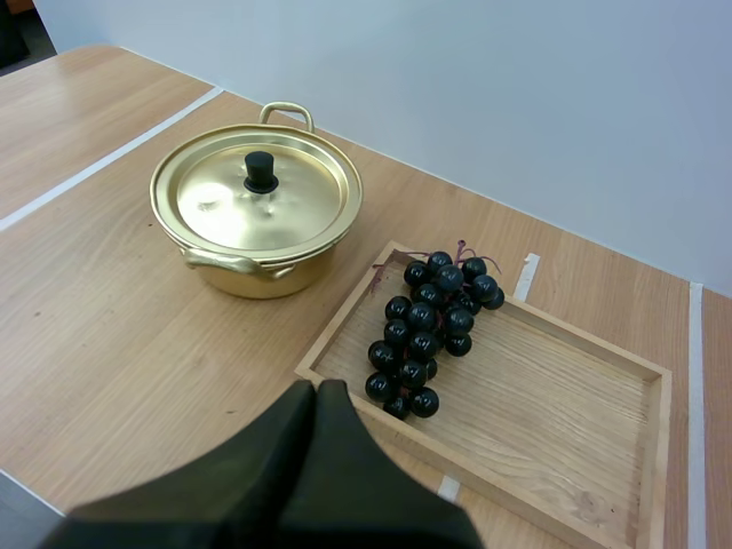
What is the range offset of the spot at pixel (331, 286) behind the spot at pixel (454, 460)?
1: 11.1 cm 2: 5.5 cm
1
Quick one: depth of the grapes at (430, 323)?
1: 32.3 cm 2: 62.4 cm
1
Give the depth of the spot at pixel (111, 460) relative to the camera.
1: 29.0 cm 2: 14.4 cm
1
Which is further into the scene, the pot at (256, 219) or the spot at pixel (470, 98)?
1: the pot at (256, 219) 2: the spot at pixel (470, 98)
2
How far away does the wooden tray at (561, 434) sit from the point where this was shot?
1: 33.1 cm 2: 15.9 cm
1
Determine whether the spot at pixel (523, 469) or the spot at pixel (82, 246) is closer to the camera.
1: the spot at pixel (523, 469) 2: the spot at pixel (82, 246)
1
How far do you reckon the wooden tray at (561, 434) is from the pot at (256, 219)?
1: 54.0 cm 2: 14.9 cm 3: 102.7 cm 4: 28.3 cm
4
